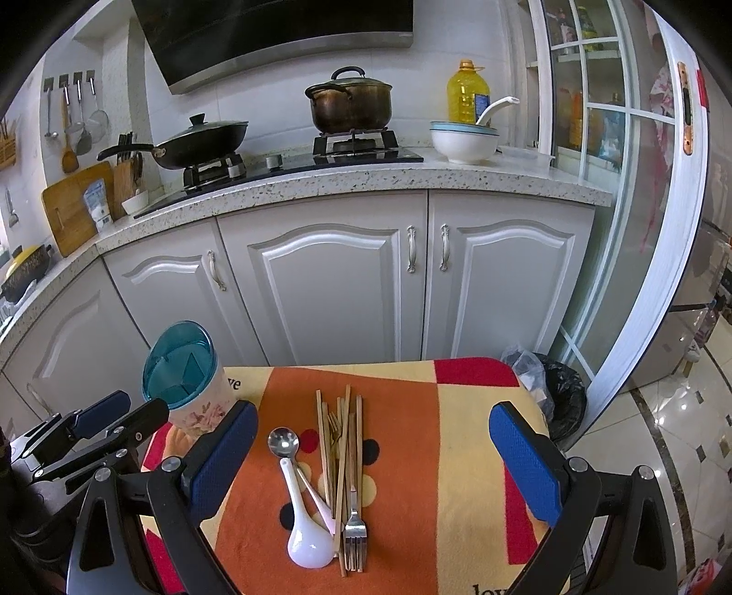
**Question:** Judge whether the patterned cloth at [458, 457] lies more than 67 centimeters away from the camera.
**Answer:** no

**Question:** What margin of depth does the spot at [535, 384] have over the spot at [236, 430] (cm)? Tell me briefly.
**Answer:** I'd say 58.3 centimeters.

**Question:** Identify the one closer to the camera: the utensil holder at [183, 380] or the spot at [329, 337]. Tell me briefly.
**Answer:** The nearer one is the utensil holder at [183, 380].

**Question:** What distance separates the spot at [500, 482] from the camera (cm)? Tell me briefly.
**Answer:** About 27.4 centimeters.

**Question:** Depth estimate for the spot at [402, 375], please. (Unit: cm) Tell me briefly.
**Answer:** I'd estimate 42.0 centimeters.

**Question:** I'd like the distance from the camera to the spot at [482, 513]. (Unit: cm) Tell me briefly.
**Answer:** Approximately 24.9 centimeters.

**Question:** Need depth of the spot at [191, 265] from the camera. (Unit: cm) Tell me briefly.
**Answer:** Close to 58.1 centimeters.

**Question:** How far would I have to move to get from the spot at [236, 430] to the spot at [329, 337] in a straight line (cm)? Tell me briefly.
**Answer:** Straight line: 64.4 centimeters.

